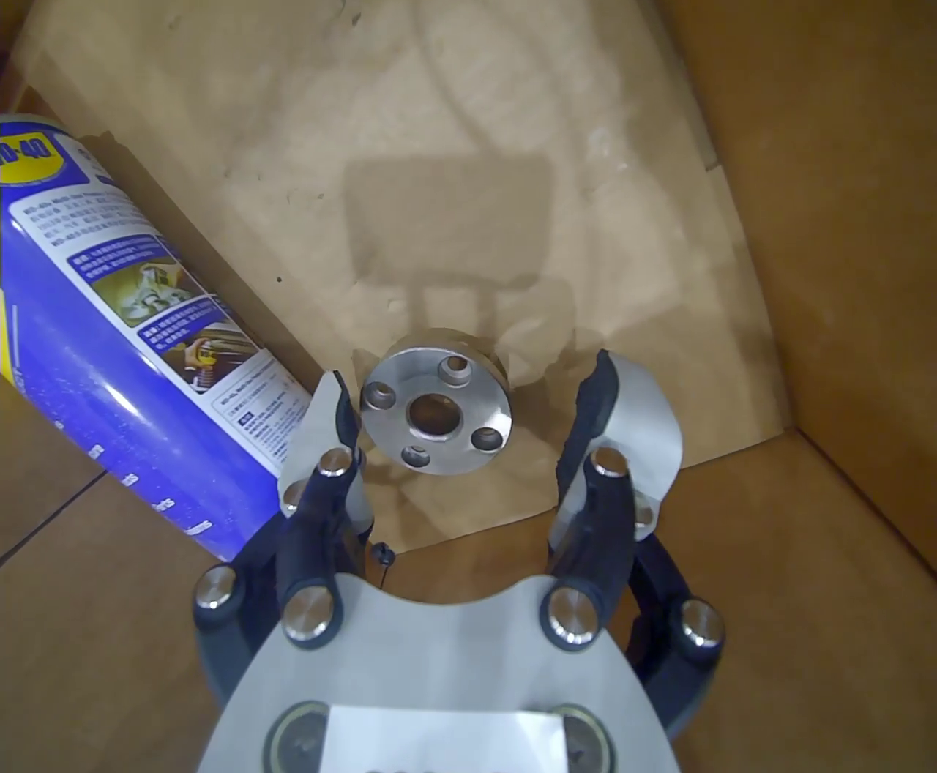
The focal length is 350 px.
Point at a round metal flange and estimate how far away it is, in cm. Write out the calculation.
Position in the image: (435, 415)
Edges: (385, 356), (495, 455)
Size in pixels = √((495 - 385)² + (455 - 356)²) = 148 px
Physical size ≈ 4.8 cm
Distance from the camera = focal length × physical size / size in pixels = 350 × 4.8 / 148 = 11.4 cm
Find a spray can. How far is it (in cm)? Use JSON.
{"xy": [110, 330], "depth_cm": 9.2}
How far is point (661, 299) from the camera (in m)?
0.117
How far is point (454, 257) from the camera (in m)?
0.120
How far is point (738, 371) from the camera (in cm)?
12.5
